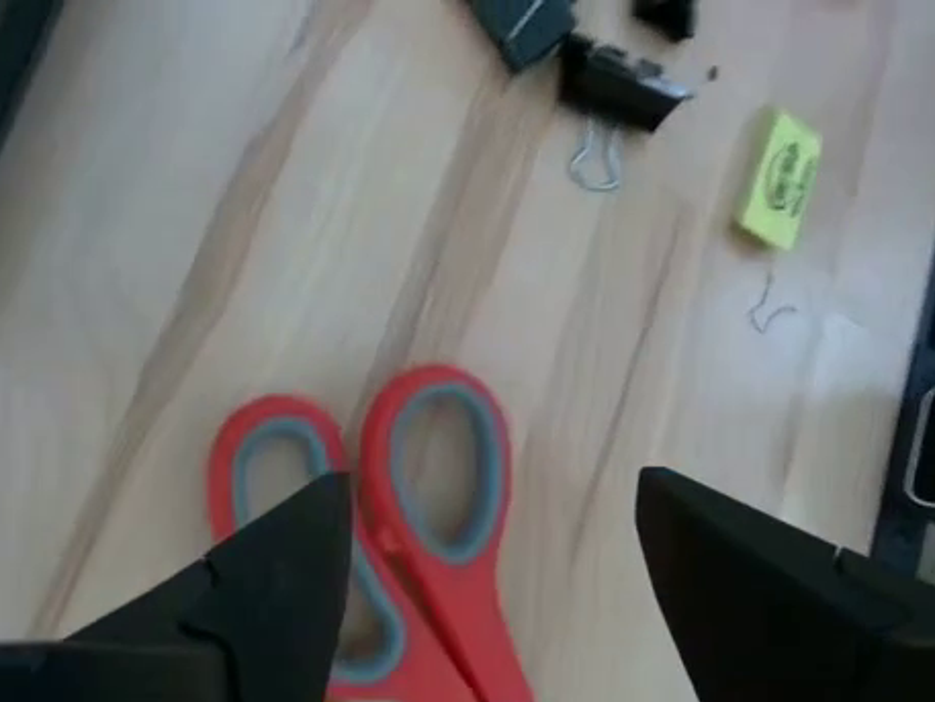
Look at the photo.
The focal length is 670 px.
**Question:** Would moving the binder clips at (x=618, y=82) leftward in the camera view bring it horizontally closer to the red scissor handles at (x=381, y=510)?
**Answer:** yes

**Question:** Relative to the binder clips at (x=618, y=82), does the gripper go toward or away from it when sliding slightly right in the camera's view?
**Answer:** toward

